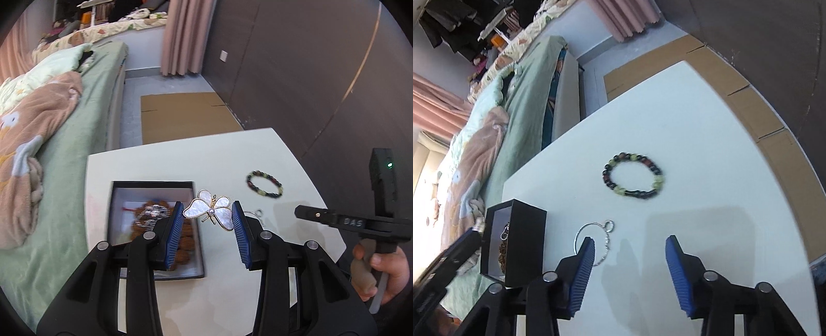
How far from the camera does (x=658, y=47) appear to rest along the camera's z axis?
111.6 cm

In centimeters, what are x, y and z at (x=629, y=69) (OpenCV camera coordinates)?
(5.8, -65.8, 115.6)

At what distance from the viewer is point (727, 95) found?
68.4 centimetres

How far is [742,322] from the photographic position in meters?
0.09

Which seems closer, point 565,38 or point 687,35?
point 687,35

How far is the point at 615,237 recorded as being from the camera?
189 millimetres

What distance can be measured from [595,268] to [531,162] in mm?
258

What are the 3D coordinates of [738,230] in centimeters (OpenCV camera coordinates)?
(9.5, 4.8, 12.6)

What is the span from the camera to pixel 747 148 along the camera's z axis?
0.487ft

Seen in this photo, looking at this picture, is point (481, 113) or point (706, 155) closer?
point (706, 155)

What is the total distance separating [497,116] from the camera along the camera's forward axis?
0.61 m

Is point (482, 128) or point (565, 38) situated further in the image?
point (565, 38)

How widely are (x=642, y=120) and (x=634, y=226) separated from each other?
0.13m

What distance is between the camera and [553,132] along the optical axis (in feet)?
2.38

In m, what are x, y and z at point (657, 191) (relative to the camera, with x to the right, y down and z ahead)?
(0.037, 0.023, 0.185)

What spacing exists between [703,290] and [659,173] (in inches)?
5.24

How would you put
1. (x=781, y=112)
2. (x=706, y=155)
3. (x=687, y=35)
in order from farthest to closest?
1. (x=687, y=35)
2. (x=781, y=112)
3. (x=706, y=155)

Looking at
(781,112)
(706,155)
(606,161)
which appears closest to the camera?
(706,155)

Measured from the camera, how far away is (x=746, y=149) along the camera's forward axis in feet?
0.49

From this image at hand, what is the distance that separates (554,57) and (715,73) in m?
0.94

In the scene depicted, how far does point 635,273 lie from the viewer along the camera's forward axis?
0.16m

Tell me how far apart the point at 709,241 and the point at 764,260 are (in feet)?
0.17

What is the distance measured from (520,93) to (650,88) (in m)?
0.70
